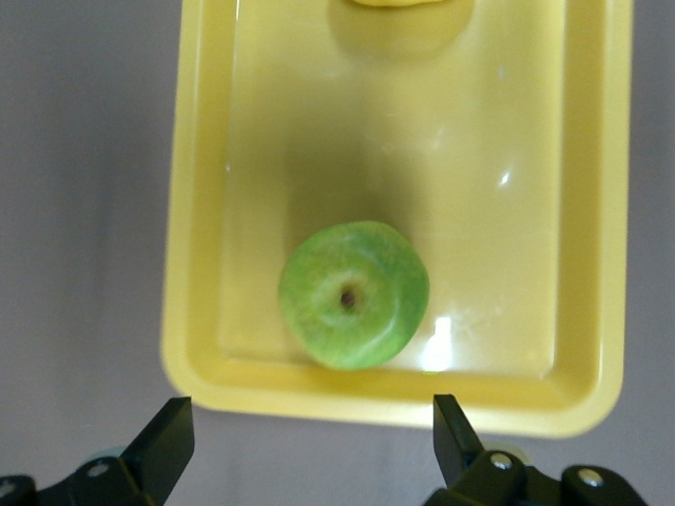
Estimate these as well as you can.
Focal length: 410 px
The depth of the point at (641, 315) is 24.7 cm.
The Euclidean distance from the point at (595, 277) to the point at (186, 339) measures 23.7 cm.
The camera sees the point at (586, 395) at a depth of 22.3 cm.
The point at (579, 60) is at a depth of 24.4 cm.
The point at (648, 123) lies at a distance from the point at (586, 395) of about 17.1 cm.
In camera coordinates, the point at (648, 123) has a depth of 25.2 cm.
